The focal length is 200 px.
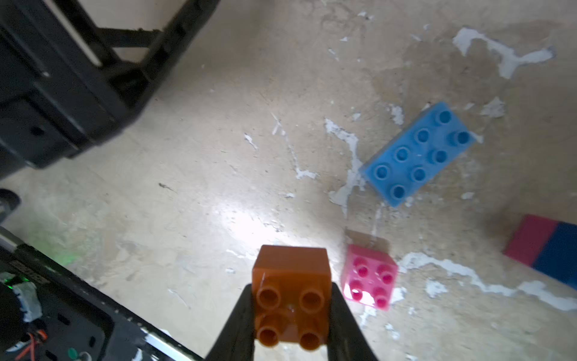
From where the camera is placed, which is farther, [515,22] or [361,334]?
[515,22]

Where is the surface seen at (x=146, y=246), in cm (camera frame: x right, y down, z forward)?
(-13.0, 5.8, 18.8)

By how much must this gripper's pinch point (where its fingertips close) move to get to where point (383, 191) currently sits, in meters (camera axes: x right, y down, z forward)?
(0.064, -0.043, 0.041)

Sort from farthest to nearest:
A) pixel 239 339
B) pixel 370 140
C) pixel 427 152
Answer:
pixel 370 140, pixel 427 152, pixel 239 339

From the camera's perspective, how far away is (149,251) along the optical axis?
0.188m

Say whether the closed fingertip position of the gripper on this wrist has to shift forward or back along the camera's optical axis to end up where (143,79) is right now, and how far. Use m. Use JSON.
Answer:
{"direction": "back", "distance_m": 0.022}

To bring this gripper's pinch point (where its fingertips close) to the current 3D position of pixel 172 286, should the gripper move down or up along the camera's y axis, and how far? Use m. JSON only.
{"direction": "down", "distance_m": 0.041}

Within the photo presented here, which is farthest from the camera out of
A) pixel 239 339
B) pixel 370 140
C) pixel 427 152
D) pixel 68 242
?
pixel 68 242

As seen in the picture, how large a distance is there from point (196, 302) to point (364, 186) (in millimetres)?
176

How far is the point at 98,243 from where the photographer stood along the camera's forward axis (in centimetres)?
19.6

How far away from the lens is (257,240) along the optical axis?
0.172 meters

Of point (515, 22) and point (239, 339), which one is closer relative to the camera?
point (239, 339)

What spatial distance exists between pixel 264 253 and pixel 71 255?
0.237 meters

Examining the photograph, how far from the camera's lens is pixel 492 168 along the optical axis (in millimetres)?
144

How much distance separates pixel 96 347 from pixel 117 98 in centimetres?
24.7

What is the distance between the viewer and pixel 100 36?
6.8 cm

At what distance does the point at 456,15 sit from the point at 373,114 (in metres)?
0.081

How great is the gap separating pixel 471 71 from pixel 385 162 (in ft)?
0.288

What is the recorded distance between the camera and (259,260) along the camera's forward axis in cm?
8.5

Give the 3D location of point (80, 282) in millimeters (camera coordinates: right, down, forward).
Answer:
(-206, 96, 202)

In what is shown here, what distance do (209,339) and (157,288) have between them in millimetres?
64

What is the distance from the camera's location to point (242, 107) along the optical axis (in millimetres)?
167

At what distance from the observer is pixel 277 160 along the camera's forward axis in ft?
0.542

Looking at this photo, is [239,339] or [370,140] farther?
[370,140]

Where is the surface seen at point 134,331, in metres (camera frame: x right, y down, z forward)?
(-0.147, 0.136, 0.195)

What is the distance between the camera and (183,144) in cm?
17.6

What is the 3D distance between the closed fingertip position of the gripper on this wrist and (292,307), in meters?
0.014
